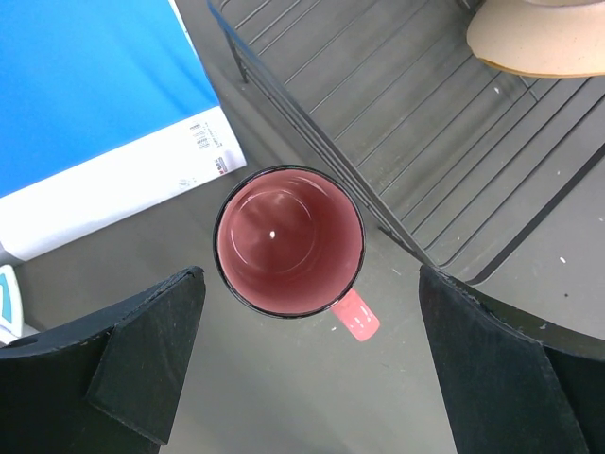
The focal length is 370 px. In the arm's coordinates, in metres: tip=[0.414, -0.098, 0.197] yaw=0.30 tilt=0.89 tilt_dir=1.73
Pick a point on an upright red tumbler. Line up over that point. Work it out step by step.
Upright red tumbler: at (288, 241)
Spot straight below the gripper: (279, 252)
Error right in the picture ≈ 0.008 m
Error up in the picture ≈ 0.009 m
Picture right, in the arm's axes = (cos(yaw), sin(yaw)) = (cos(0.30), sin(0.30)) = (0.955, 0.296)
Picture up, in the arm's axes = (-sin(yaw), cos(yaw)) = (-0.296, 0.955)
Move = error right × picture right + error up × picture up = 0.008 × (0.955, 0.296) + 0.009 × (-0.296, 0.955) = (0.005, 0.011) m
Goal = tip + move = (0.414, -0.098) + (0.005, 0.011) = (0.419, -0.087) m
Length of the move = √(0.005² + 0.011²) = 0.012 m
Lined up to begin with (within 0.02 m)? 0.012 < 0.02, so yes
